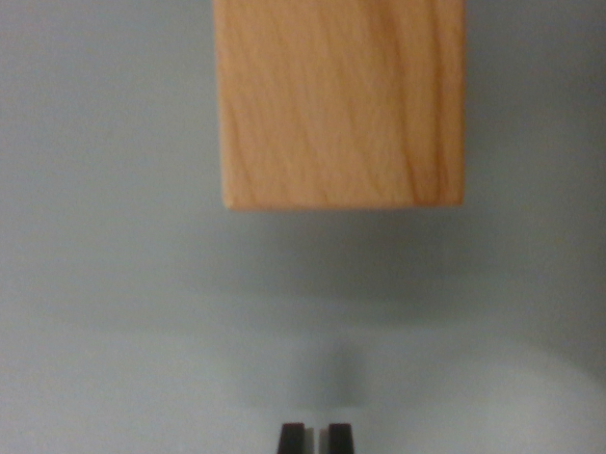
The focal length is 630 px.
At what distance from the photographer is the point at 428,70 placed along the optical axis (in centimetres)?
11.2

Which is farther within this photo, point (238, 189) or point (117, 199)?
point (117, 199)

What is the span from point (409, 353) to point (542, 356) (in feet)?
0.110

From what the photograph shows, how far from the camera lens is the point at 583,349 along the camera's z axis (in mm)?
159

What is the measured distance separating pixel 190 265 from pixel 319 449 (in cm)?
5.4

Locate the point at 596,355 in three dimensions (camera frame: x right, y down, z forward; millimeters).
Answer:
(74, 32, 159)

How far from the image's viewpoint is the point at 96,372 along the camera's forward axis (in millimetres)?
162

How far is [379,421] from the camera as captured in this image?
162 mm

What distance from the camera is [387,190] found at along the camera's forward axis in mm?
114

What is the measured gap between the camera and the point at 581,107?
6.02 inches

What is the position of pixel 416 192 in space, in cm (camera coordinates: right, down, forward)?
(2.0, -0.6, 11.4)

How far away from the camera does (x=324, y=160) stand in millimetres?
114

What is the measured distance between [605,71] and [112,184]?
12.2 cm

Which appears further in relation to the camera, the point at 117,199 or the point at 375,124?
the point at 117,199

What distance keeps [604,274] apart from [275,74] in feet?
0.325

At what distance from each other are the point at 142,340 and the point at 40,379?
0.028 meters

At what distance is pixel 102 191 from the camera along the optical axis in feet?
0.517

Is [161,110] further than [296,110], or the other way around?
[161,110]

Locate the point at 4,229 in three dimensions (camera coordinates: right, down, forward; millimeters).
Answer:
(-73, 1, 159)

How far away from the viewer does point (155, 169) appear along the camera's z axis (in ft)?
0.514

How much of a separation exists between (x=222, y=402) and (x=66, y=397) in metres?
0.040
